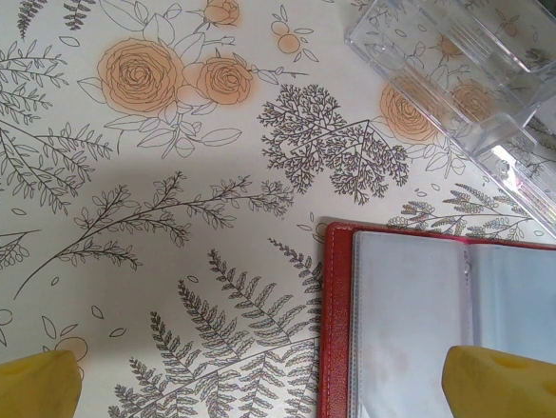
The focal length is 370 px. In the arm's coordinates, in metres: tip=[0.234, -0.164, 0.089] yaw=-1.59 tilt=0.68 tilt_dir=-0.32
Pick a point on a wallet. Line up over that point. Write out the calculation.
Wallet: pixel (409, 295)
Where the gripper would land: (221, 338)
Offset right in the picture ~ 0.094 m
Offset up in the picture ~ 0.018 m
Picture right, in the arm's axes = (cos(yaw), sin(yaw)) = (cos(-1.59), sin(-1.59)) = (-0.019, -1.000)
Picture up, in the arm's axes = (-sin(yaw), cos(yaw)) = (1.000, -0.019)
Move = offset right * picture right + offset up * picture up = 0.094 * (-0.019, -1.000) + 0.018 * (1.000, -0.019) = (0.016, -0.094) m
Goal = tip + move = (0.234, -0.164) + (0.016, -0.094) = (0.250, -0.258) m
Length of the move = sqrt(0.016**2 + (-0.094)**2) = 0.095 m
Lined up to begin with (within 0.02 m)? 0.095 >= 0.02, so no
